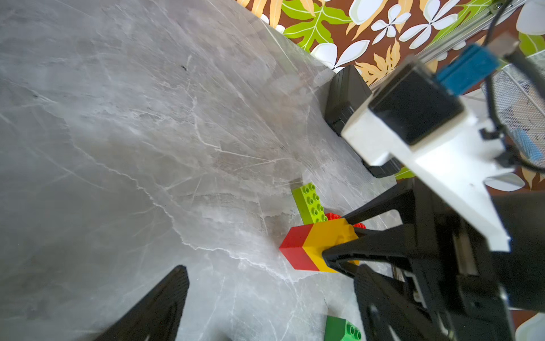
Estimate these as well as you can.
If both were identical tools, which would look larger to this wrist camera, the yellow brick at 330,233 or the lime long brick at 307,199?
the yellow brick
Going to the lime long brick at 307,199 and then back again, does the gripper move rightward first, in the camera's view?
yes
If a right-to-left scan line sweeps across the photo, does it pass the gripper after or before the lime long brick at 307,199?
after
